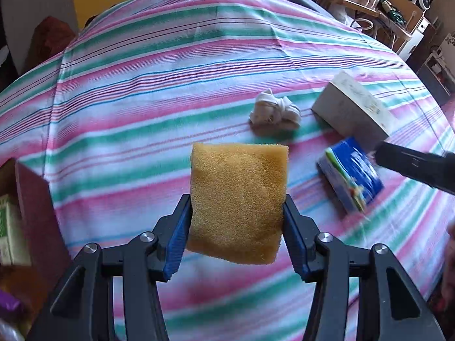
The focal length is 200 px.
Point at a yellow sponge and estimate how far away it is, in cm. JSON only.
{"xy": [238, 201], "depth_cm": 10.3}
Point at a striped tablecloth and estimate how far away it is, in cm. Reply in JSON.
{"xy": [142, 87], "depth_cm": 21.2}
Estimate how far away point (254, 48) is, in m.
0.278
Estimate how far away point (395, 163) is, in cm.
10.9
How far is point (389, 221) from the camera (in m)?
0.175
